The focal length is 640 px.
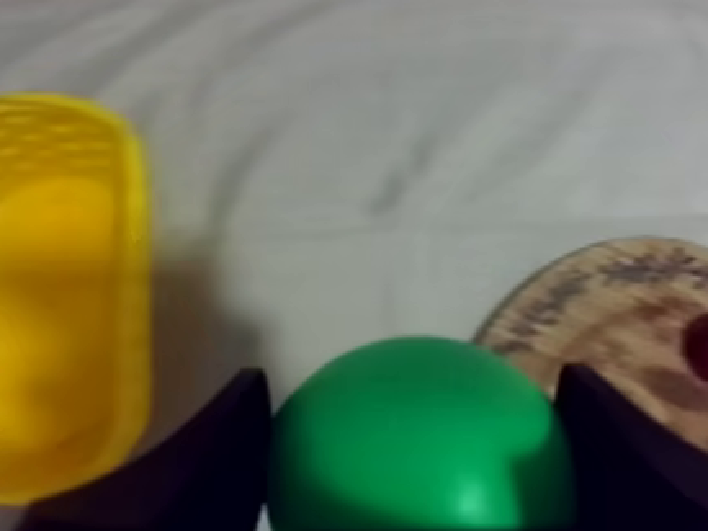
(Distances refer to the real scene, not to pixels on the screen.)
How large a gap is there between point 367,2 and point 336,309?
0.809 feet

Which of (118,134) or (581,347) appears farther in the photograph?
(581,347)

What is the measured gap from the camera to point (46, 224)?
424mm

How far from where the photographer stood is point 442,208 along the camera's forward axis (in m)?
0.44

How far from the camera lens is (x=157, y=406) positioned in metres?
0.40

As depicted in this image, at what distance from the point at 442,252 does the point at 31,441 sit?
32.0cm

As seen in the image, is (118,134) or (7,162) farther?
(7,162)

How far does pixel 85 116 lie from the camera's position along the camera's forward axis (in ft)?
1.10

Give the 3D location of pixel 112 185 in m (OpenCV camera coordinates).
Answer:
(-0.173, -0.057, 0.427)

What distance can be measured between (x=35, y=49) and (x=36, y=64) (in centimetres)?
1.6

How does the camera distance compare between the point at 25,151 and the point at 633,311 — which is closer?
the point at 25,151

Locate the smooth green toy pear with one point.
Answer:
(421, 446)

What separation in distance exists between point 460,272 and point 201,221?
182 mm

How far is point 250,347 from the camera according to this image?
16.34 inches

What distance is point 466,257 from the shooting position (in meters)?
0.43

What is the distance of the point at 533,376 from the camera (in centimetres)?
40.9

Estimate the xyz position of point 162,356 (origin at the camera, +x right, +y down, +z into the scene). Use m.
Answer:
(-0.130, 0.062, 0.412)

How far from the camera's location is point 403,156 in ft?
1.47
